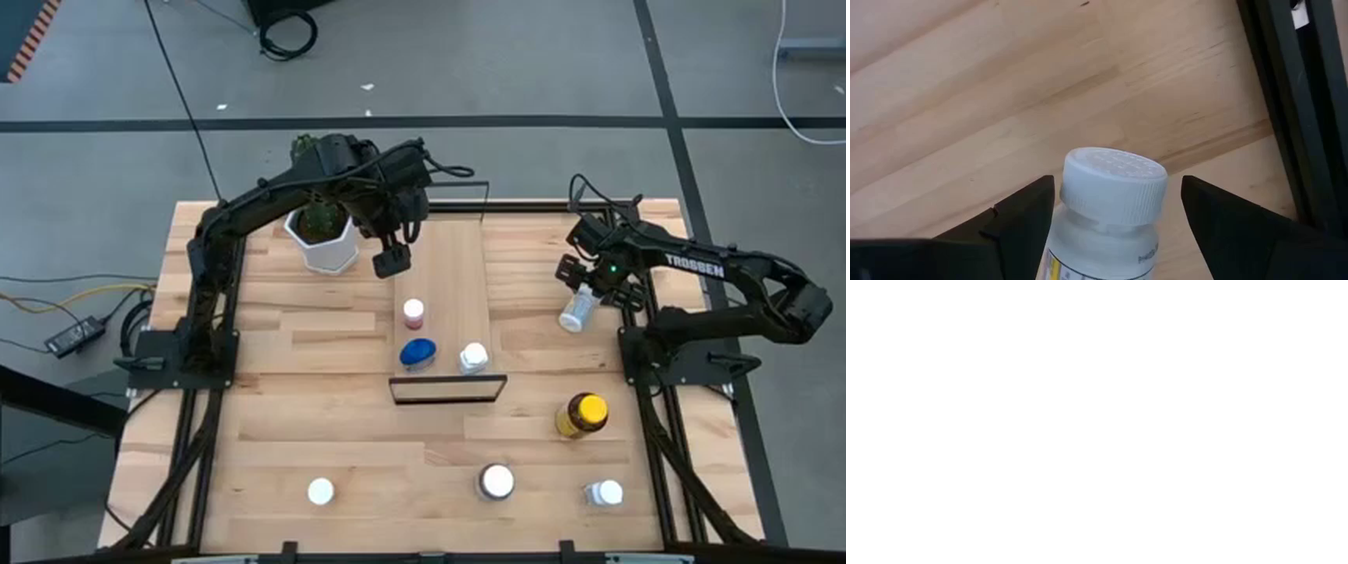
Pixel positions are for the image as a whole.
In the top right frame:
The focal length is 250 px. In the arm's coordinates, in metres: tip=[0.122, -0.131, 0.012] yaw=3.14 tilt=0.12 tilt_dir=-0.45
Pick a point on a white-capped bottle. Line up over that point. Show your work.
White-capped bottle: at (1110, 197)
Where the gripper would land: (1121, 185)
Error right in the picture: about -0.003 m
Error up in the picture: about 0.003 m
Picture right, in the arm's axes = (cos(yaw), sin(yaw)) = (cos(3.14), sin(3.14)) = (-1.000, 0.002)
Picture up, in the arm's axes = (-sin(yaw), cos(yaw)) = (-0.002, -1.000)
Move = error right * picture right + error up * picture up = -0.003 * (-1.000, 0.002) + 0.003 * (-0.002, -1.000) = (0.003, -0.003) m
Goal = tip + move = (0.122, -0.131) + (0.003, -0.003) = (0.125, -0.134) m
Distance to move = sqrt(0.003^2 + (-0.003)^2) = 0.004 m
Lined up already (within 0.02 m)? 0.004 < 0.02, so yes
